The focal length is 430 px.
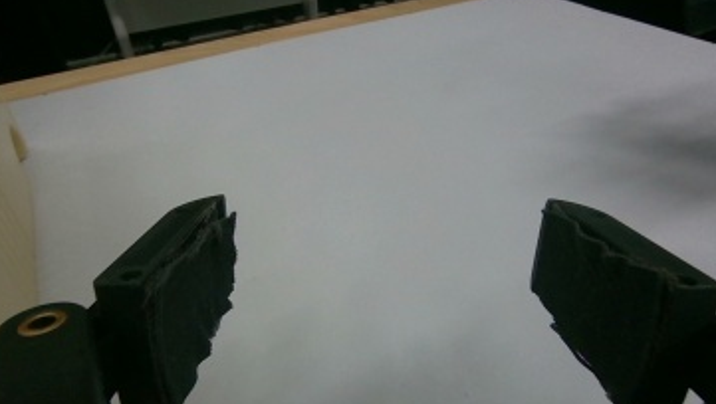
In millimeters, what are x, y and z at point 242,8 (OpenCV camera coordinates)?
(-434, -727, 1612)

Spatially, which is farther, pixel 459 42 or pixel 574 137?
pixel 459 42

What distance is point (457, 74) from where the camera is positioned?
402 mm

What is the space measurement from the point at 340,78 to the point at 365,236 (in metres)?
0.20

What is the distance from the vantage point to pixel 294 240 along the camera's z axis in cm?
23.6

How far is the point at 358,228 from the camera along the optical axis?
0.24 metres

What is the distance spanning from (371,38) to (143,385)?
456 mm

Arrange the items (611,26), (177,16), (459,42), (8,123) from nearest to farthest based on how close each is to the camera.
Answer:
(8,123)
(459,42)
(611,26)
(177,16)

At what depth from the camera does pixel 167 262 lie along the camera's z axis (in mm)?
73

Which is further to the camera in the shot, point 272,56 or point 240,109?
point 272,56

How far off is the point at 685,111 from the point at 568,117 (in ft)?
0.32

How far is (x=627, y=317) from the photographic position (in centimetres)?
7.2

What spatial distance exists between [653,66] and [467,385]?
0.40 m

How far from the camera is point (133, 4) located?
1477 mm

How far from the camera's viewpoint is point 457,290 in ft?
0.70

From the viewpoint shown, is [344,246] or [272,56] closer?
[344,246]

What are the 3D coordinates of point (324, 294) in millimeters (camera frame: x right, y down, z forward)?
(-17, 45, 209)

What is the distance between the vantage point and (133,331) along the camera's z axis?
0.07 metres

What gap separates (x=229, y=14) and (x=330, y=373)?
1698 millimetres

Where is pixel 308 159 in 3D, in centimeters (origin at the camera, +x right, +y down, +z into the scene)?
(-3.4, -2.9, 29.5)

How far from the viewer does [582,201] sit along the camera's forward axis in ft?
0.87

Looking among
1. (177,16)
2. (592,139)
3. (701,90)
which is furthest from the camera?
(177,16)

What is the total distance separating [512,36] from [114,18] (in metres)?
1.48
